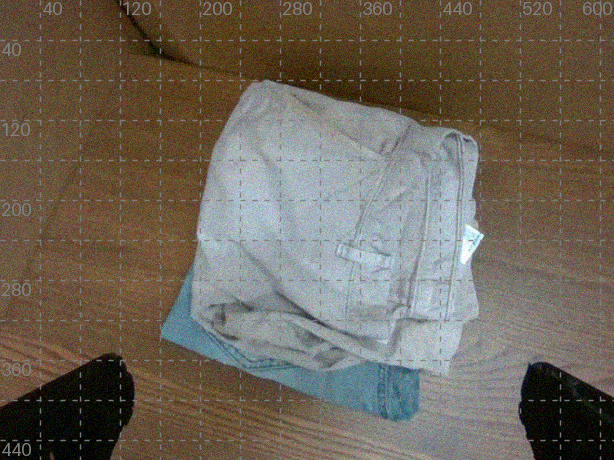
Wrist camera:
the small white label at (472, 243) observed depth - 16.2 inches
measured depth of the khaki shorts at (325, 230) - 15.8 inches
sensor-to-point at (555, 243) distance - 17.9 inches
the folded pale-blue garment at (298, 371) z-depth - 15.7 inches
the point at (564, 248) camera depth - 17.8 inches
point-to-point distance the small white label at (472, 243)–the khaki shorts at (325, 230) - 5.9 inches
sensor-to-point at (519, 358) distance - 16.6 inches
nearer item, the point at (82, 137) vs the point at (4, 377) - the point at (4, 377)
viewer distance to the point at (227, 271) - 15.8 inches
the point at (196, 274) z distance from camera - 16.2 inches
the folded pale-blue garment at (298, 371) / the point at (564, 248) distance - 12.8 inches
